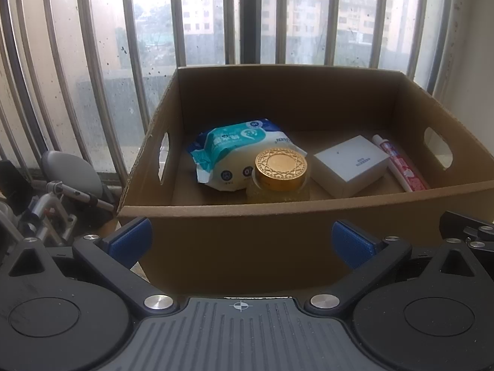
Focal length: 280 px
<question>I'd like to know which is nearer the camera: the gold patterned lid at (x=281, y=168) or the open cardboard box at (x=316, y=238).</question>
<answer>The open cardboard box</answer>
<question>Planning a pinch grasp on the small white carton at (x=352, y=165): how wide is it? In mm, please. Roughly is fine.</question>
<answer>Approximately 70 millimeters</answer>
